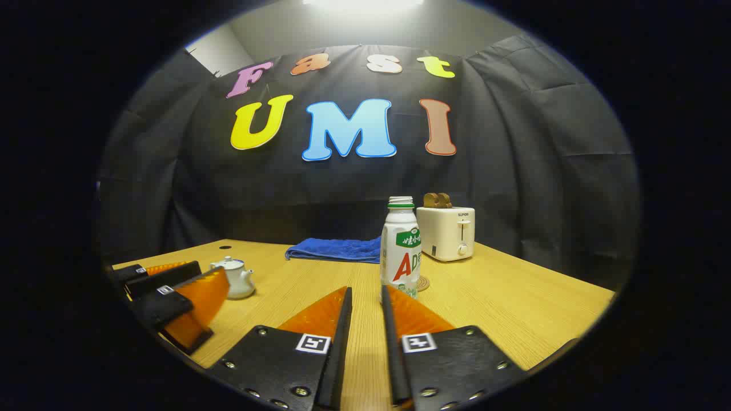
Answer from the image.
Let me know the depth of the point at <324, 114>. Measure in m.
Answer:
0.640m
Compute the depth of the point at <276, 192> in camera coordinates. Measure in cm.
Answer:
66.2cm
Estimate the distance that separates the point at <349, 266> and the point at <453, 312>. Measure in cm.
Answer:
29.9cm
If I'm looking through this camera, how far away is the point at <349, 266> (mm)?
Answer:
459mm
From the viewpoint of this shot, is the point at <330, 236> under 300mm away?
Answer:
No
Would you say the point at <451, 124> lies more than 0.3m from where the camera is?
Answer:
Yes
